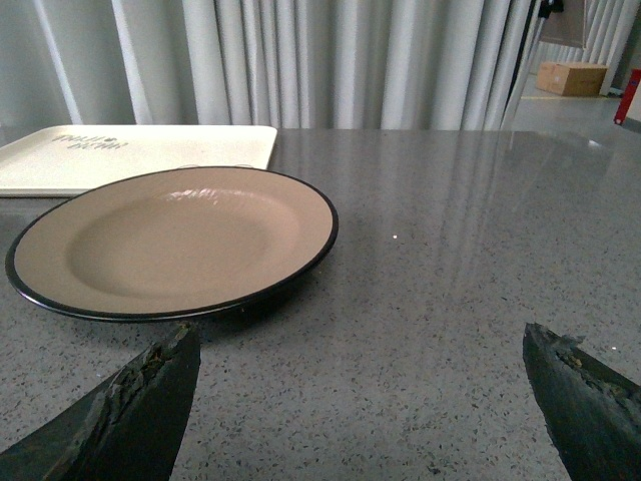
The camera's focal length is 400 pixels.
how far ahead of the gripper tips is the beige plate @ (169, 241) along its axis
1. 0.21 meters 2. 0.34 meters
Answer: 1
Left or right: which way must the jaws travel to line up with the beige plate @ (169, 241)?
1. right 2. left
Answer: 2
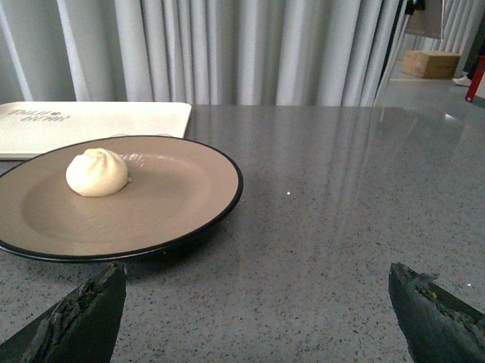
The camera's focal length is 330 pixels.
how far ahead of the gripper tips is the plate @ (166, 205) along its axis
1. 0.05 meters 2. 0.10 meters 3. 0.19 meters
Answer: 3
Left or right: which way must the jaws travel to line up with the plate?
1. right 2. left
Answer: 2
